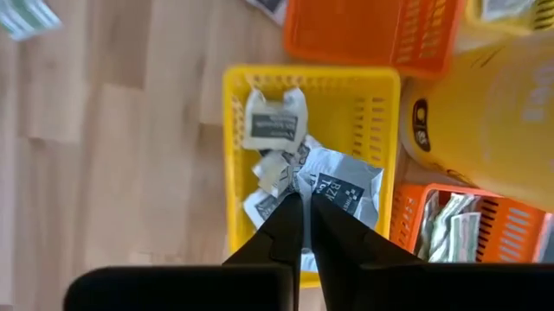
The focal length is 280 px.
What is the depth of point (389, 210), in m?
0.201
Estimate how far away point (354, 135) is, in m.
0.235
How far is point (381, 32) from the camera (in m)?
0.229
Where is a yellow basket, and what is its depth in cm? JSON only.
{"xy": [352, 94], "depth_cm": 22.0}
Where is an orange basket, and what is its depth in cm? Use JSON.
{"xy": [376, 33], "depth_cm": 22.9}
